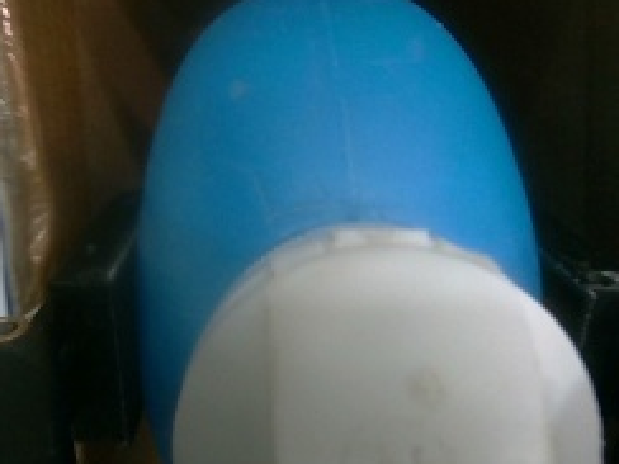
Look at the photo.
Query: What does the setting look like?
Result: A dark, brownish enclosed space
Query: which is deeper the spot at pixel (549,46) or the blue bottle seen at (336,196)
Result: The spot at pixel (549,46)
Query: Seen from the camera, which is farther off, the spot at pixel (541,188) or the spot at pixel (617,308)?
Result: The spot at pixel (541,188)
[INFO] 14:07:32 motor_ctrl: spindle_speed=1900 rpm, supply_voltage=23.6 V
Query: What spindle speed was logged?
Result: 1900 rpm
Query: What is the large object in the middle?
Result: A blue bottle with a white lid
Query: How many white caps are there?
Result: There is one white cap.
